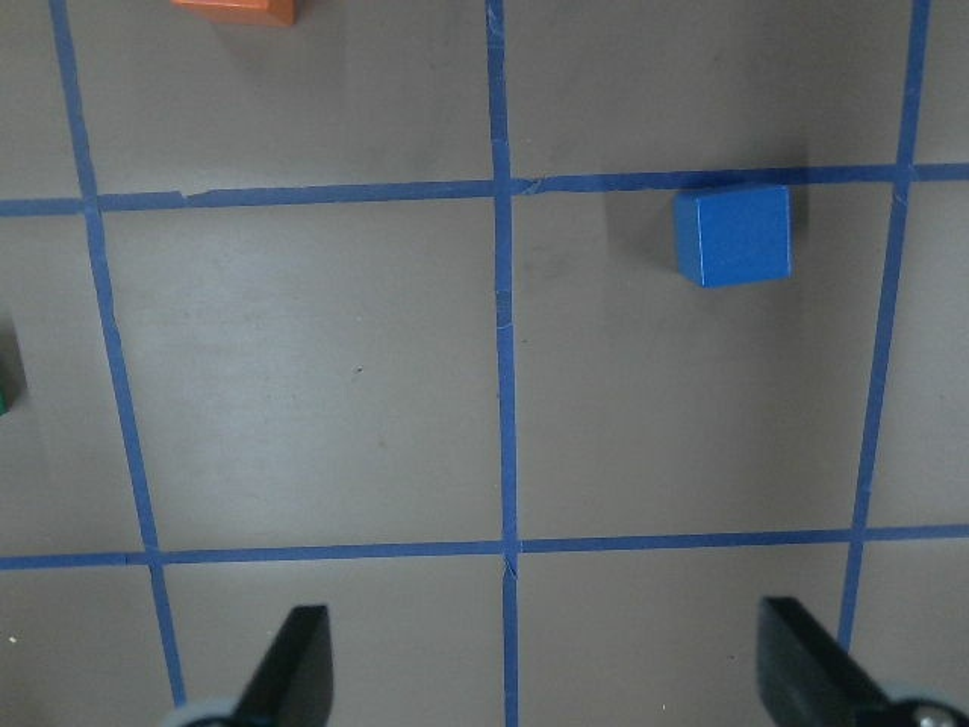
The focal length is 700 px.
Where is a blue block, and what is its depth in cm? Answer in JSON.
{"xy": [735, 234], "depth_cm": 37.4}
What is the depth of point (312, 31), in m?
0.393
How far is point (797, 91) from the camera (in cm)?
40.2
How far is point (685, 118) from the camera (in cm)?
40.6
